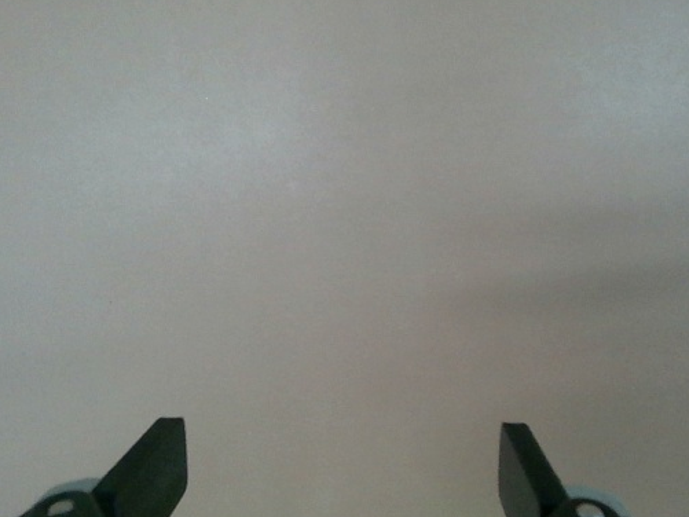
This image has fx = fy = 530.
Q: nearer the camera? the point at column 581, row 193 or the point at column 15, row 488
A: The point at column 581, row 193
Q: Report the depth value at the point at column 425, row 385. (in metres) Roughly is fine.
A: 0.64 meters
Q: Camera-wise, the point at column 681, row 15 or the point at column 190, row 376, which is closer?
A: The point at column 681, row 15
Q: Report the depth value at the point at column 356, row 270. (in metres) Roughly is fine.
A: 0.63 meters
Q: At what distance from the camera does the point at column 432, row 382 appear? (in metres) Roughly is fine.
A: 0.64 meters
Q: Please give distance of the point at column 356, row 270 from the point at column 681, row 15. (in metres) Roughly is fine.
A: 0.45 meters
